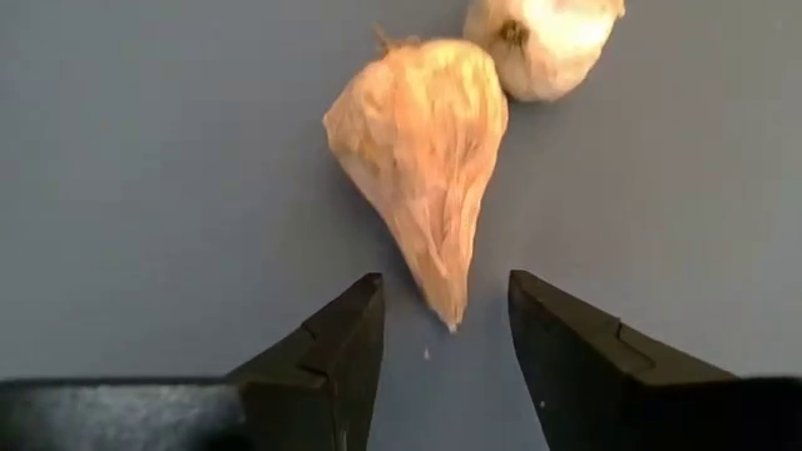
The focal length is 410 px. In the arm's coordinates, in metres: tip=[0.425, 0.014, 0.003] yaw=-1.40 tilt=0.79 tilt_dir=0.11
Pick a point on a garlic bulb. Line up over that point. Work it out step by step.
Garlic bulb: at (544, 36)
Spot straight below the gripper: (440, 294)
Offset right in the picture: about 0.026 m
Offset up in the picture: about 0.062 m
Picture right, in the arm's axes = (cos(yaw), sin(yaw)) = (cos(-1.40), sin(-1.40)) = (0.170, -0.985)
Picture up, in the arm's axes = (-sin(yaw), cos(yaw)) = (0.985, 0.170)
Move = offset right * picture right + offset up * picture up = 0.026 * (0.170, -0.985) + 0.062 * (0.985, 0.170) = (0.065, -0.015) m
Target = tip + move = (0.425, 0.014) + (0.065, -0.015) = (0.490, -0.001) m
Distance to move = sqrt(0.065^2 + (-0.015)^2) = 0.067 m
Lined up to begin with (within 0.02 m)? 0.067 >= 0.02, so no
